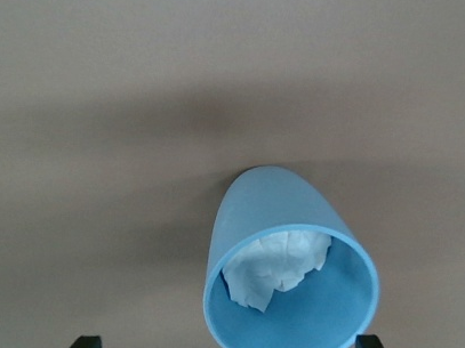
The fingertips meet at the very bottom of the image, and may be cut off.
| the sky blue cup camera range | 23.0 centimeters |
| the sky blue cup left/right of gripper | right |
